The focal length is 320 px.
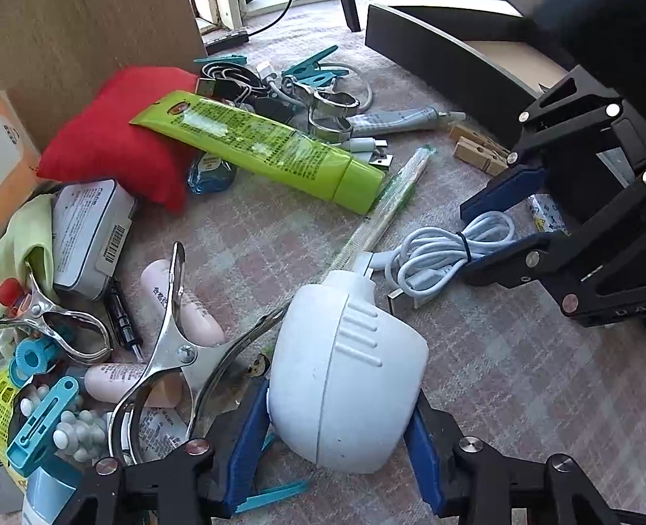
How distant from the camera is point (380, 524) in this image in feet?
0.350

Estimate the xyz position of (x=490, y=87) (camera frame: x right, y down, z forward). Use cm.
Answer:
(11.3, -12.6, 17.8)

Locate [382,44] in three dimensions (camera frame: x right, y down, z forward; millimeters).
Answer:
(51, -199, 239)

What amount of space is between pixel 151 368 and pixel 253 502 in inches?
2.78

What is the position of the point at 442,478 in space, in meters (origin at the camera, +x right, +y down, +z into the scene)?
(0.029, 0.052, 0.061)

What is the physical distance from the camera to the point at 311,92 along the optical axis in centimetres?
19.4

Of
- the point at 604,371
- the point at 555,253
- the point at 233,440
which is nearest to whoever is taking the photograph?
the point at 233,440

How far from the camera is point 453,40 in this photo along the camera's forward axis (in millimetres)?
182

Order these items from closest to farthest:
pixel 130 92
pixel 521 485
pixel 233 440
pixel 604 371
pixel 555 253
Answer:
pixel 521 485
pixel 233 440
pixel 555 253
pixel 604 371
pixel 130 92

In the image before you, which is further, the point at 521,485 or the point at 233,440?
the point at 233,440

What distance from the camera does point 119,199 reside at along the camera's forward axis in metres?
0.153

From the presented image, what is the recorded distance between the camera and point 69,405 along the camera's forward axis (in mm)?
102

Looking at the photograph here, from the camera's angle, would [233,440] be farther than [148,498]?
Yes

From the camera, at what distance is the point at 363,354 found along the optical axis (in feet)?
0.295

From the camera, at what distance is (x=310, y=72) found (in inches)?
9.31

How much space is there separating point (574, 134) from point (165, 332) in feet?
0.632

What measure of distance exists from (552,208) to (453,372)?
12.9 cm

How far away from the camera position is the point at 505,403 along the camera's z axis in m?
0.129

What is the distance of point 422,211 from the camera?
0.179 m

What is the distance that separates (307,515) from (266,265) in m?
0.125

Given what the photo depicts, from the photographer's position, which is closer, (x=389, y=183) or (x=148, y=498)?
(x=148, y=498)

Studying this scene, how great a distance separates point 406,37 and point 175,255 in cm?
24.1

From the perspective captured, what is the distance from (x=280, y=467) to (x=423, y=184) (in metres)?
0.176
